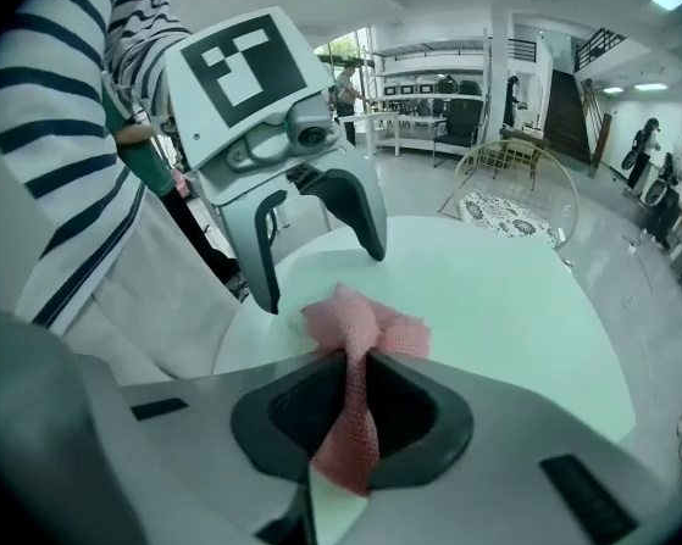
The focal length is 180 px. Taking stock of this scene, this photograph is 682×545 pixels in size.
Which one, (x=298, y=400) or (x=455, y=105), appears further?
(x=455, y=105)

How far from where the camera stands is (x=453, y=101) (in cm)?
163.3

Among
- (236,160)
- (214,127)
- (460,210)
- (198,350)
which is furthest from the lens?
(460,210)

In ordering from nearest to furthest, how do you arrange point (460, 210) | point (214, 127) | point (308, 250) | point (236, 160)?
point (214, 127), point (236, 160), point (308, 250), point (460, 210)

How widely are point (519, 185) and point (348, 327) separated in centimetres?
278.9

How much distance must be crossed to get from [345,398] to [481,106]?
3.096 m

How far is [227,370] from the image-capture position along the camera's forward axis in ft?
0.622

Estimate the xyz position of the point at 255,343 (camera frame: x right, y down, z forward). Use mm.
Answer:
(-102, 85, 206)

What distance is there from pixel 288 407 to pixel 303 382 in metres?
0.012

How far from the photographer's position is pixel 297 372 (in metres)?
0.078

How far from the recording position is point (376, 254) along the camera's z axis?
0.174 meters

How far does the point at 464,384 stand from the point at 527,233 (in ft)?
2.522

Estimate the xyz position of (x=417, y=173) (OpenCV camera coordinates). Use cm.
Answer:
(98.0, -127.4, 206.2)

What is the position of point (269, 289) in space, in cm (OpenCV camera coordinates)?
(-5.2, 1.3, 13.0)

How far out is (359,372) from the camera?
10.2cm

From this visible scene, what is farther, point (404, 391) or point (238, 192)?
point (238, 192)

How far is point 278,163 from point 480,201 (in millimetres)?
825

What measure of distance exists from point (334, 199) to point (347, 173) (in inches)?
1.52

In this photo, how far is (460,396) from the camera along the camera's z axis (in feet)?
0.167

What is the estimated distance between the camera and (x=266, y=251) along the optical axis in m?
0.127

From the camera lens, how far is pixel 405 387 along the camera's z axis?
6.9 cm

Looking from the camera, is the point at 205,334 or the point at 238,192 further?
the point at 205,334

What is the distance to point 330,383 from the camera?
8.9 centimetres
